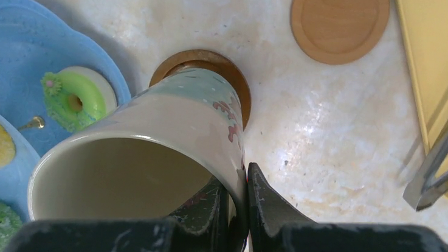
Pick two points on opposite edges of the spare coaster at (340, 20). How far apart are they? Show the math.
True span ≈ 8.9 cm
Edge pixels: (290, 24), (386, 24)
Apparent span = 386 − 290 = 96 px
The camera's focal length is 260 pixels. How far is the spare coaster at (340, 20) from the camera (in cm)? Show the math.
Depth = focal length × true span ÷ apparent span = 260 × 8.9 ÷ 96 = 24.1 cm
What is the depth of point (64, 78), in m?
0.25
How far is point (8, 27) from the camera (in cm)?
26.4
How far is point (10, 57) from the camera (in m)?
0.28
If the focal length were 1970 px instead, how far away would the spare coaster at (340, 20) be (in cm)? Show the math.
Depth = focal length × true span ÷ apparent span = 1970 × 8.9 ÷ 96 = 182.6 cm
